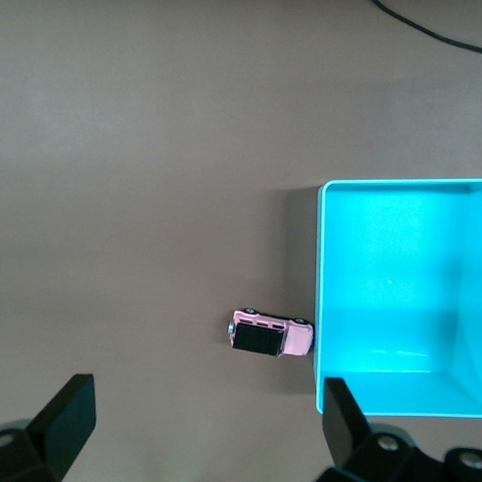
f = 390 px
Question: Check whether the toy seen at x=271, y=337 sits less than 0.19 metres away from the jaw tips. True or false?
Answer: false

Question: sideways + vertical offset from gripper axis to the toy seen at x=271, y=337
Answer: right by 0.060 metres and down by 0.115 metres

